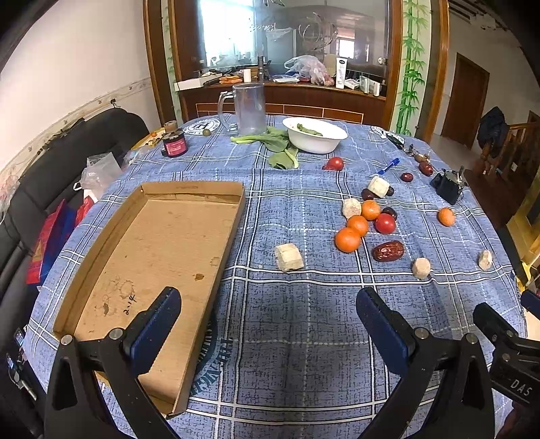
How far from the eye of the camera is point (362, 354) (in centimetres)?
16.6

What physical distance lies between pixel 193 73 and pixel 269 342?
1480mm

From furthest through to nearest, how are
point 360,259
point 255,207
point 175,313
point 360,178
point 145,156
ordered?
point 145,156 → point 360,178 → point 255,207 → point 360,259 → point 175,313

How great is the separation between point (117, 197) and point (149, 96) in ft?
4.832

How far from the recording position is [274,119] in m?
0.612

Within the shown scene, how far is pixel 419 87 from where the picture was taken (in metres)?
0.698

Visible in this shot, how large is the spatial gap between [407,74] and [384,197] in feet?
3.178

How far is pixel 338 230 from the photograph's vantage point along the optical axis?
28.7cm

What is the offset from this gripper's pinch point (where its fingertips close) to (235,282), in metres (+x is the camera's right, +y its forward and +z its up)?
(-0.038, 0.099, -0.028)

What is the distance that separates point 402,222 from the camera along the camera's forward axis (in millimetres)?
291

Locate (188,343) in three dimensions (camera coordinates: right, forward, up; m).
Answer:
(-0.084, 0.178, -0.120)

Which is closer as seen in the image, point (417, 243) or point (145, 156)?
point (417, 243)

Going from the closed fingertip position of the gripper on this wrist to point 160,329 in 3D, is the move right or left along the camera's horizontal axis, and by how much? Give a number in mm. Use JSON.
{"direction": "left", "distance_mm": 49}

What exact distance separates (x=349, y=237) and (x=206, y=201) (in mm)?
229

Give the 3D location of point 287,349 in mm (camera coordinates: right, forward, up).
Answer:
(18, 177, -119)

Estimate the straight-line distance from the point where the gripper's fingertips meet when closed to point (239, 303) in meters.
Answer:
0.101

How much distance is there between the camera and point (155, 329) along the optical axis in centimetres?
7.2

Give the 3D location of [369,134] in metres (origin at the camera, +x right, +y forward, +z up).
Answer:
(0.308, 0.540, 0.287)

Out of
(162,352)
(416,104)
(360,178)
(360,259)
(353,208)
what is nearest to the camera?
(162,352)

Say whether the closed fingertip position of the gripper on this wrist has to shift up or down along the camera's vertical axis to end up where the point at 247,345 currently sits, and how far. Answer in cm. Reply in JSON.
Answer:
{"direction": "down", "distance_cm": 8.2}

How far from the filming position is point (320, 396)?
0.141 m

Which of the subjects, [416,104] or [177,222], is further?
[416,104]

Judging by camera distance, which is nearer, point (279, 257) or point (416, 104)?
point (279, 257)

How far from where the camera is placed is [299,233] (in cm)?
28.5

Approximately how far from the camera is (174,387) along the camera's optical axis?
0.143 m

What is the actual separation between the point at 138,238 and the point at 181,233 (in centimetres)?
7.7

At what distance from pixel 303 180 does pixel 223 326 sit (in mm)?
280
